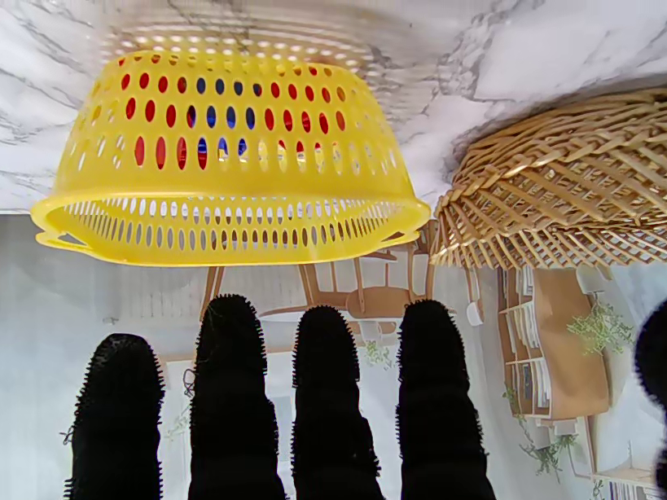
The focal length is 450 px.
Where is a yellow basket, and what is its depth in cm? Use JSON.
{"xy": [231, 164], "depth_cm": 15.4}
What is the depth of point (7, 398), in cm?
56.1
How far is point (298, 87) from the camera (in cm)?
17.9
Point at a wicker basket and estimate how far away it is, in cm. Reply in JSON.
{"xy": [647, 176], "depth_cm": 21.5}
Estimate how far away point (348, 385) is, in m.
0.115
